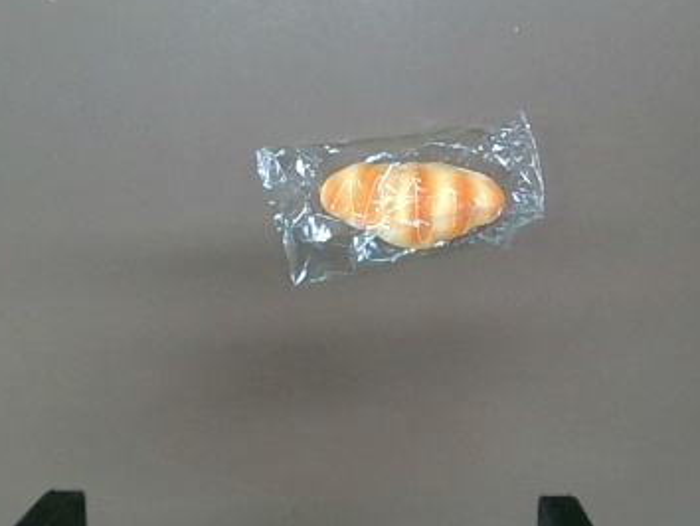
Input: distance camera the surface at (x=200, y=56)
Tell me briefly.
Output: About 543 millimeters.
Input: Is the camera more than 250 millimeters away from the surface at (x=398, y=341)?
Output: Yes
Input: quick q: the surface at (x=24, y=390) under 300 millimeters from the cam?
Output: No
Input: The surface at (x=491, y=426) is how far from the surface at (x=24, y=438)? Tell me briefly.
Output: Somewhere around 365 millimeters.
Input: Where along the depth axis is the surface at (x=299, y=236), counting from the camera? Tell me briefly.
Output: The depth is 569 millimeters.
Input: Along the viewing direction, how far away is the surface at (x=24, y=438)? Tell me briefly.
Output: About 608 millimeters from the camera.
